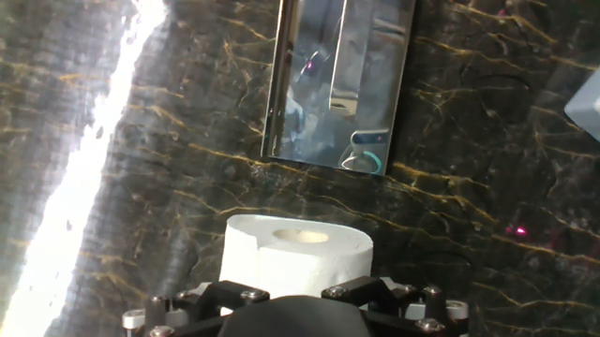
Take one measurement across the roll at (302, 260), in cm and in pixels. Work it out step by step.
Real size ≈ 9.5 cm
Edges: (224, 251), (369, 268)
Apparent size = √((369 - 224)² + (268 - 251)²) = 146 px
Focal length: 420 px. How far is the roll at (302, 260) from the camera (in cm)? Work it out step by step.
Depth = focal length · real size / apparent size = 420 · 9.5 / 146 = 27.3 cm
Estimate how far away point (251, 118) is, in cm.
34.3
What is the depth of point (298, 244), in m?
0.27
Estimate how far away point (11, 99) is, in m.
0.35
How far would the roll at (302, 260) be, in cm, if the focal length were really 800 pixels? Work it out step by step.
Depth = focal length · real size / apparent size = 800 · 9.5 / 146 = 52.1 cm
